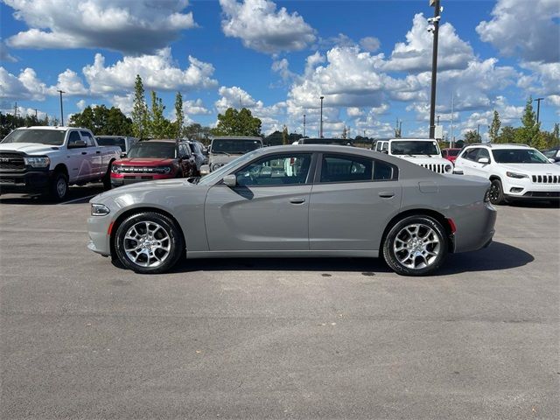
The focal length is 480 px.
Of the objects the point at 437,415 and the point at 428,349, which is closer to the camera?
the point at 437,415

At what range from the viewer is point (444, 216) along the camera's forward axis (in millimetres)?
5750

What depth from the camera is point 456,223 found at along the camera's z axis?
5746mm

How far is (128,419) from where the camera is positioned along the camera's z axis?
9.23ft

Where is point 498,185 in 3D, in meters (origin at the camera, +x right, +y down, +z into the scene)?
(5.83, -0.67, 12.70)

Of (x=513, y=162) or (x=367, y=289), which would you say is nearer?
(x=367, y=289)

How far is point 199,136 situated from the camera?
57.1m

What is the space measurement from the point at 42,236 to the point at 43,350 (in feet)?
16.1

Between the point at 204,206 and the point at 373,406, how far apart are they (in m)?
3.27

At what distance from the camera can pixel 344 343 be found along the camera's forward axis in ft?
12.7

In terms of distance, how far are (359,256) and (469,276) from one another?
138cm

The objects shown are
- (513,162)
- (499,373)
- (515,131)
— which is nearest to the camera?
(499,373)

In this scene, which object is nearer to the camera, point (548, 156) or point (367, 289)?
point (367, 289)

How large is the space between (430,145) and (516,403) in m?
13.8

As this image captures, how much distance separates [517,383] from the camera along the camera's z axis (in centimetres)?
327

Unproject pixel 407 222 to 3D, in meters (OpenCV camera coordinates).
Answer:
(1.53, 0.15, 5.72)

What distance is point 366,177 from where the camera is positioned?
5.84m

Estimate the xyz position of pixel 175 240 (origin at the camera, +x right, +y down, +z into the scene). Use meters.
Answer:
(-1.24, 0.36, 5.66)

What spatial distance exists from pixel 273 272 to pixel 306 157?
1.47m

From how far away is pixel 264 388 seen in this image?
3.16m

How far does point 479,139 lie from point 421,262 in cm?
6901

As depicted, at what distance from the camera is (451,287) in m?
5.38

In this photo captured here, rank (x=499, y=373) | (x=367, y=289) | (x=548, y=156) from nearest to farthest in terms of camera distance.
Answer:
1. (x=499, y=373)
2. (x=367, y=289)
3. (x=548, y=156)
